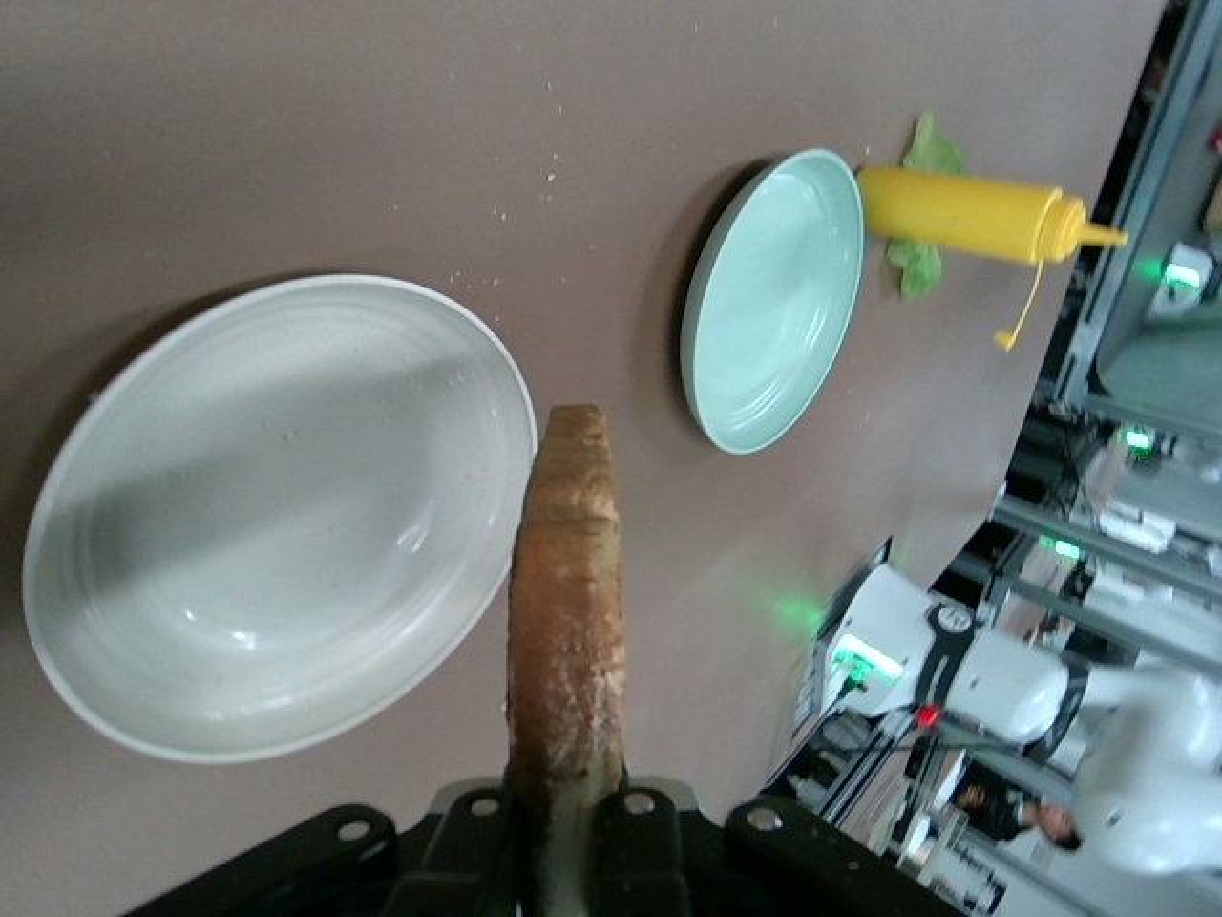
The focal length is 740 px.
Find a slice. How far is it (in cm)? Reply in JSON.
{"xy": [566, 614], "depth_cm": 11.6}
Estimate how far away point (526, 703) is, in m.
0.117
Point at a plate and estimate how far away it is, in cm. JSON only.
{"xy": [210, 574], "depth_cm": 26.5}
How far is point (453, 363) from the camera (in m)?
0.316
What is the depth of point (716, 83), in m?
0.395
